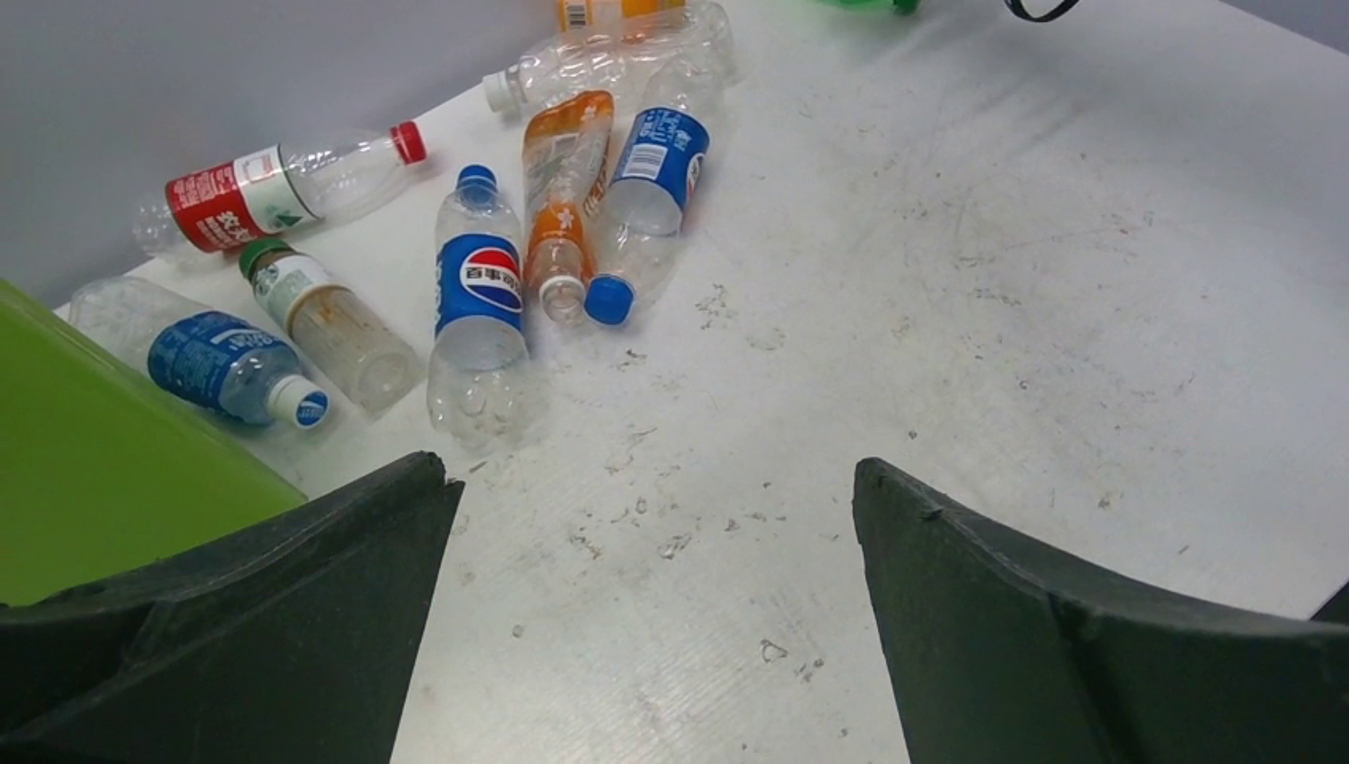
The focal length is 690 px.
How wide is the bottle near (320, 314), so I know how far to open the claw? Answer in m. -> ~0.049 meters.
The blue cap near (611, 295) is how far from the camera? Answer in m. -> ~0.449 meters.
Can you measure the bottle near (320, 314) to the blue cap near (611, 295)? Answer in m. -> ~0.196 meters.
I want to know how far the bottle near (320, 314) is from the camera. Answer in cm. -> ~45.7 centimeters.
